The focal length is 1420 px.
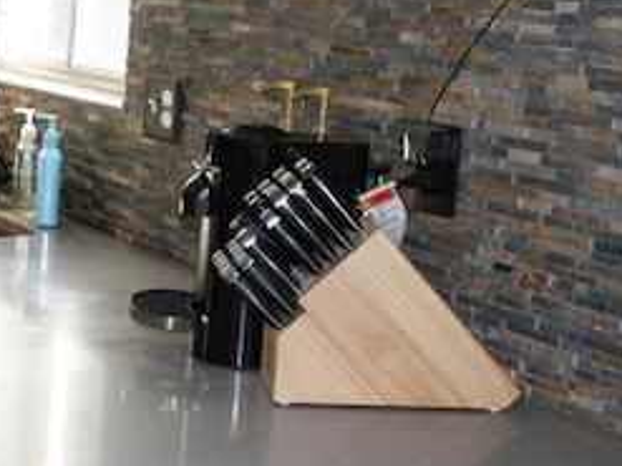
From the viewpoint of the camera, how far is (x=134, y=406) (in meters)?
1.69

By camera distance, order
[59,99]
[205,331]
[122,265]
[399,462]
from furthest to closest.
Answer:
[59,99] > [122,265] > [205,331] > [399,462]

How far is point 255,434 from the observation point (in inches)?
64.2

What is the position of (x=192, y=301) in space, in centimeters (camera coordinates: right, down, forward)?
(-17, 10, 205)

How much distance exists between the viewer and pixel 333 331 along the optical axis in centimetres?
172

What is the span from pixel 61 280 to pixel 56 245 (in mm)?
284

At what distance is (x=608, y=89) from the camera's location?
1.72 m

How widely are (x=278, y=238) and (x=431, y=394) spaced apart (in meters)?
0.27

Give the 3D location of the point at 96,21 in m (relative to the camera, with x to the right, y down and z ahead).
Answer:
(-0.47, -0.46, 3.05)

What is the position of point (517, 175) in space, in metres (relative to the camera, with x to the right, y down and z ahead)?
(0.26, -0.07, 1.84)

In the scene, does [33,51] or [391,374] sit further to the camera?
[33,51]

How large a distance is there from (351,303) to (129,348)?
38 centimetres

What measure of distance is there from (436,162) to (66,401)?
0.60m

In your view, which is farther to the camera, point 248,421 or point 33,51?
point 33,51

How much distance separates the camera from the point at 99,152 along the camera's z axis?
9.16 feet

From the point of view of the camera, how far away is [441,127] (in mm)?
1930

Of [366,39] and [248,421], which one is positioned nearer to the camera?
[248,421]

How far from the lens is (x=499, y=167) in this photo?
187 cm

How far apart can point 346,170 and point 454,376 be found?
31 centimetres

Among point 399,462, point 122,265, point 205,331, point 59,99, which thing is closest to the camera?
point 399,462

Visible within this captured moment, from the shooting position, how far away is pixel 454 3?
192 cm

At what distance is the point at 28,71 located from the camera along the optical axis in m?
3.25

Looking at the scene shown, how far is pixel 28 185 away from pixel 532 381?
53.6 inches
